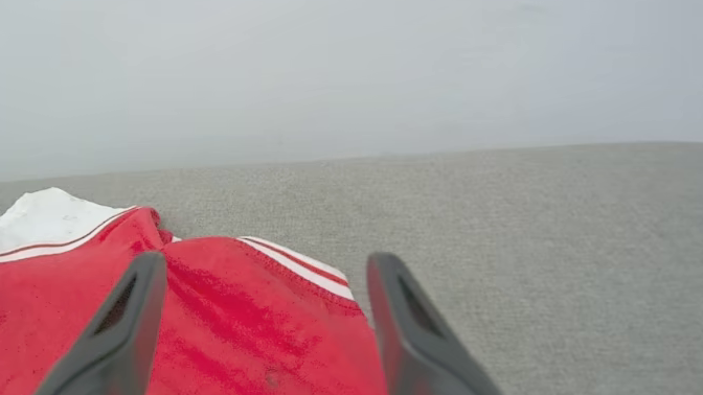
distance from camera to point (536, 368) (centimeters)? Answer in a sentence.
From the viewpoint of this photo, point (536, 368) is 26.4 cm away.
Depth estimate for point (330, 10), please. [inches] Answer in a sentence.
The distance between the lens and point (330, 10) is 22.5 in.
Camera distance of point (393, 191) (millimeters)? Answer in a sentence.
From where the picture was taken, point (393, 191) is about 412 mm away.
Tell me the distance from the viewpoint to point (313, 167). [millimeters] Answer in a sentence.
The z-distance from the camera to point (313, 167) is 464 mm.
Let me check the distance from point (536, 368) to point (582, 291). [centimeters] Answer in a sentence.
The estimated distance from point (582, 291) to point (536, 368) is 6.8 cm.
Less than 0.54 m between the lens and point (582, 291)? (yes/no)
yes
